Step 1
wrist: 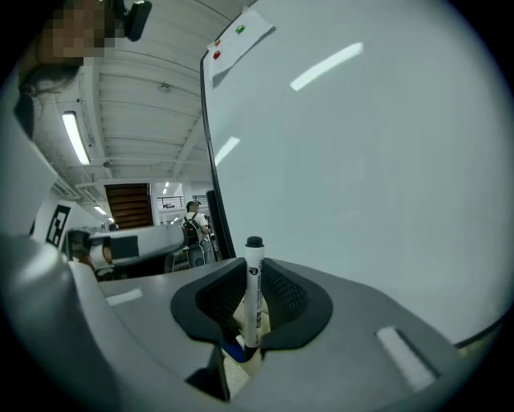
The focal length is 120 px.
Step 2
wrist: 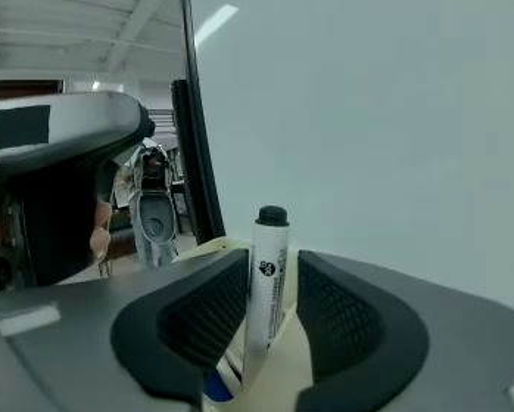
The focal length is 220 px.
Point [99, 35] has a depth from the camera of 1709 mm.
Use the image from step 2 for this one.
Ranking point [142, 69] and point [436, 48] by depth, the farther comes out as point [142, 69].
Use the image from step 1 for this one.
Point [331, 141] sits 87 mm from the camera.
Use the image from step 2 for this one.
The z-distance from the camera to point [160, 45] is 2185 mm.
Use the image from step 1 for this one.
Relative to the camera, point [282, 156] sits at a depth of 119 mm.
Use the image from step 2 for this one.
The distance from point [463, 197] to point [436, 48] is 68 mm.
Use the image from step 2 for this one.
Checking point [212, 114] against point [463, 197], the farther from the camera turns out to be point [212, 114].
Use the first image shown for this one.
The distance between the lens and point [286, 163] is 118 mm.
